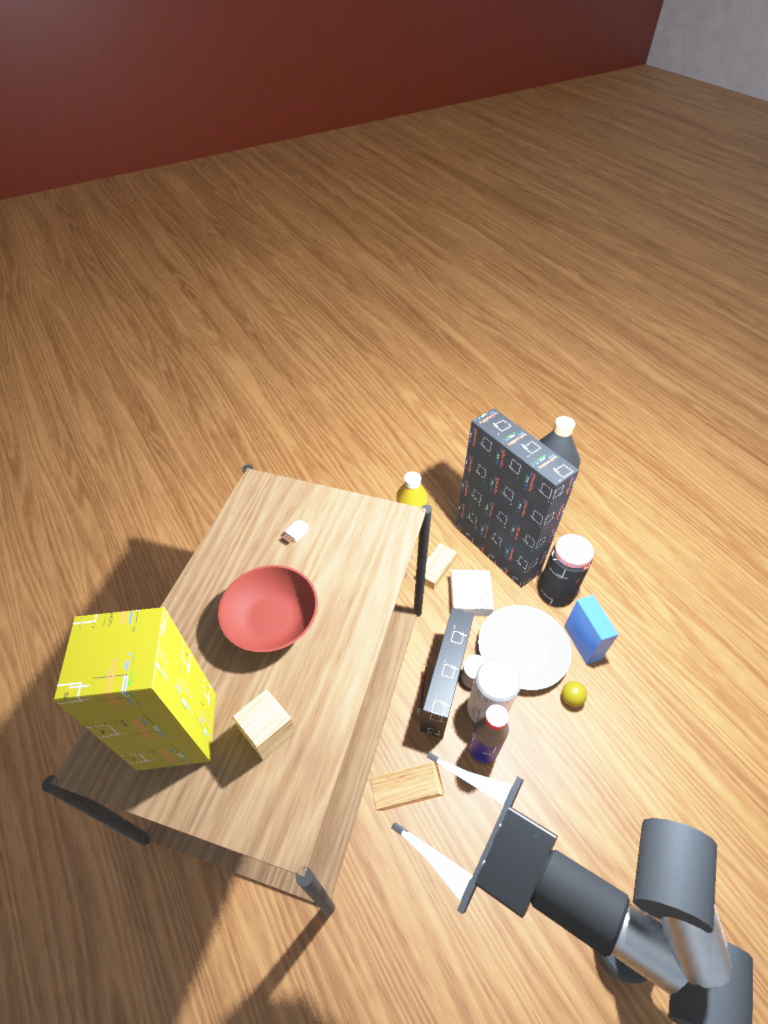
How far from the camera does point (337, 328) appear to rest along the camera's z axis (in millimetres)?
1634

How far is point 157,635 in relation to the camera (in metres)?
0.481

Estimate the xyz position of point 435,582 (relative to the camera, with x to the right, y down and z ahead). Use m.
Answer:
(0.096, 0.132, 1.068)

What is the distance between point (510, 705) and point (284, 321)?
4.123 ft

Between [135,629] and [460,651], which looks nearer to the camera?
[135,629]

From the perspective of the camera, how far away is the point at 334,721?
0.628 m

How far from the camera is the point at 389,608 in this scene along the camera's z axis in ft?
2.354

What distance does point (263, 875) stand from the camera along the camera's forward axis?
787 millimetres

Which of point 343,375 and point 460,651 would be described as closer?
point 460,651

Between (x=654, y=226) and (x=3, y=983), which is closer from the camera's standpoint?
(x=3, y=983)

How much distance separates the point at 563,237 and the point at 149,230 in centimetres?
145.2

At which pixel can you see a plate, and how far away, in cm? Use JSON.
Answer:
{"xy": [527, 644], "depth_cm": 100.6}

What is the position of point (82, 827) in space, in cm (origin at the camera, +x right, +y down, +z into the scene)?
(-43.7, 45.8, 83.0)

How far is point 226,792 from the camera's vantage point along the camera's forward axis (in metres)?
0.583

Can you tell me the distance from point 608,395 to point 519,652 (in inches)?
30.42

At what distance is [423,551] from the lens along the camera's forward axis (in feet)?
2.911

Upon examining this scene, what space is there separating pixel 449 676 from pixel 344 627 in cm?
25.4

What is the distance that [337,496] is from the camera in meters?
0.835
